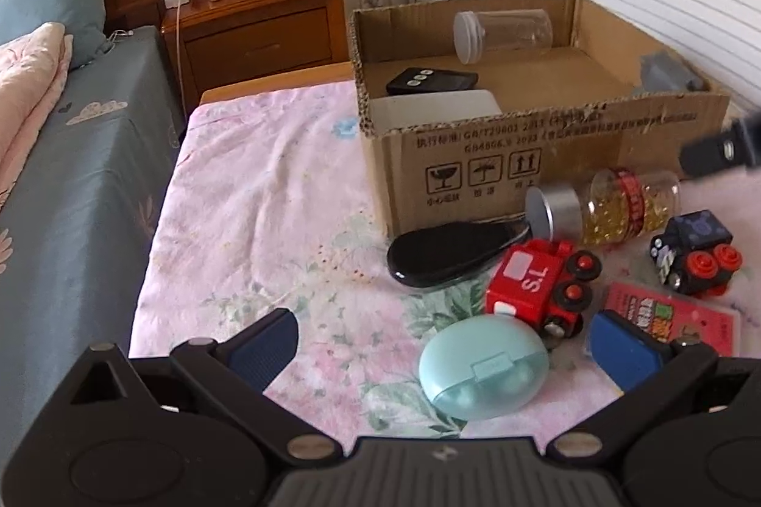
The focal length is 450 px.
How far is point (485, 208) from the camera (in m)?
0.274
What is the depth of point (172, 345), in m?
0.214
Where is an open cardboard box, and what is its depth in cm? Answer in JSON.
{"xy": [548, 156], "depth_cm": 26.0}
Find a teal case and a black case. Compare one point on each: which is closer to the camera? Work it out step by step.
Teal case: pixel (484, 374), depth ≈ 18.6 cm
Black case: pixel (456, 251), depth ≈ 25.4 cm
Compare the depths: 18.6 < 25.4
Closer: teal case
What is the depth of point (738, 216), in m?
0.285
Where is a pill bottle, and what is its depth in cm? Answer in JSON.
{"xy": [608, 208], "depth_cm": 24.4}
